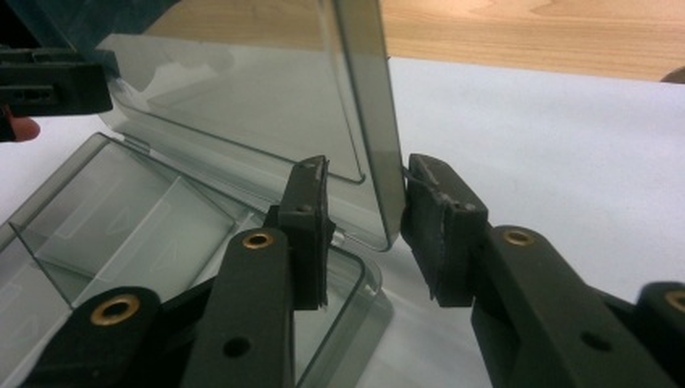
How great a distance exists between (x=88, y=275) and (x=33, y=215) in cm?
5.1

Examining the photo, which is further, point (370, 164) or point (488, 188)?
point (488, 188)

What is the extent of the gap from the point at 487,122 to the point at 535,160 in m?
0.030

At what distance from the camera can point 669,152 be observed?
123 millimetres

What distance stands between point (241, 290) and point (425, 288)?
0.086m

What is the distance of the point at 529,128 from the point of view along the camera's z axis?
0.149 metres

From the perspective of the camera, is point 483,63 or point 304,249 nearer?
point 304,249

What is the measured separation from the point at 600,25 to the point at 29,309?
32.4 cm

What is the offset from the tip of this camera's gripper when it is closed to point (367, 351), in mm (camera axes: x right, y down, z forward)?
(0, 50, 12)

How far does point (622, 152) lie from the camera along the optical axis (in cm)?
12.9

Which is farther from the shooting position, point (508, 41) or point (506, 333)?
point (508, 41)

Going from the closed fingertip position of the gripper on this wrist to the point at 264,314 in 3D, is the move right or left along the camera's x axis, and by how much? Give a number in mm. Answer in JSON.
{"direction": "left", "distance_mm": 21}

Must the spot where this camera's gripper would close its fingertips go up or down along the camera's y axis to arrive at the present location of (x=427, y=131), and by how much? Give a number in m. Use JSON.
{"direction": "up", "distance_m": 0.036}

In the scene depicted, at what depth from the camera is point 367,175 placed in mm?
89

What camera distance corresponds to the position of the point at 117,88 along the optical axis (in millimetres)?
179

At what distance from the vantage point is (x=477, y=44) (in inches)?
8.69

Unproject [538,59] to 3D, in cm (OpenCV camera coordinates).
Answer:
(11.1, -7.6, 19.6)

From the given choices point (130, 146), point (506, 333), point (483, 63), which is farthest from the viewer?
point (483, 63)

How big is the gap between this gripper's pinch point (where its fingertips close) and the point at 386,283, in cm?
3.8

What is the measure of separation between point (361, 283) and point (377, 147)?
0.111 ft

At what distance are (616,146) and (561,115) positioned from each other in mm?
25

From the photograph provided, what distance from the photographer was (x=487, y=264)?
0.243ft

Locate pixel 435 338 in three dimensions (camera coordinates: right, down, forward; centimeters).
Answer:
(3.2, 4.9, 11.9)

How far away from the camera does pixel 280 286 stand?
61 millimetres

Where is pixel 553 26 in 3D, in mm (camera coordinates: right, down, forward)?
(124, -98, 205)

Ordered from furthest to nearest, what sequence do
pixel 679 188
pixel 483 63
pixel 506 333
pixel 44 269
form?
pixel 483 63 → pixel 44 269 → pixel 679 188 → pixel 506 333

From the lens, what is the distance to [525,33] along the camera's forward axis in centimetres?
21.0
